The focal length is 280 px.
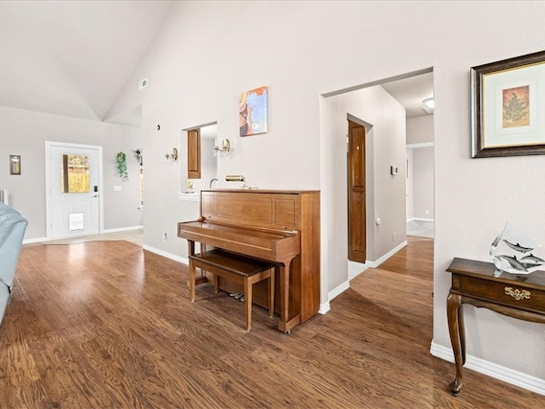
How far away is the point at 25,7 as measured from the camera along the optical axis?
3.88 metres

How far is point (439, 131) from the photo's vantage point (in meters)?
1.94

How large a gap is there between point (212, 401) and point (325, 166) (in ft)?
6.54

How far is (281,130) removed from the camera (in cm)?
284

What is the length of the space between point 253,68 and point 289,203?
1.66 metres

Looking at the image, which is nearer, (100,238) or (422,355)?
(422,355)

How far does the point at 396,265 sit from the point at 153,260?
145 inches

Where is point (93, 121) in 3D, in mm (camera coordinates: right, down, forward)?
(-4156, -1930, 6316)

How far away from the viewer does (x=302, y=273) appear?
241cm

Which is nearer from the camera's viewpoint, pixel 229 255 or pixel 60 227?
pixel 229 255

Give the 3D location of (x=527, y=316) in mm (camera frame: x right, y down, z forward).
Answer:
(1273, 561, 1453)

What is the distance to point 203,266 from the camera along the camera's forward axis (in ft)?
8.79

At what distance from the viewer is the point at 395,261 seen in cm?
435

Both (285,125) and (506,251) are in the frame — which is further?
(285,125)

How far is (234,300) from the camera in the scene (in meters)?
2.89

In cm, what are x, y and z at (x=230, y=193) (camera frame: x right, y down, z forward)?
(-45, -11, 297)

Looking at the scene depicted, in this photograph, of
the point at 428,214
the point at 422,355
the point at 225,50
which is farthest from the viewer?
the point at 428,214

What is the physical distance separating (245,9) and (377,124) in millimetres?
2354

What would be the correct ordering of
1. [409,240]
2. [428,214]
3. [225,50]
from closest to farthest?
1. [225,50]
2. [409,240]
3. [428,214]

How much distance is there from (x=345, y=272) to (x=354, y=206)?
1353 millimetres

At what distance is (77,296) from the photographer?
2.91m

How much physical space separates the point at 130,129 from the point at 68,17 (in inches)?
119

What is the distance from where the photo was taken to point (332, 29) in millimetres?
2430
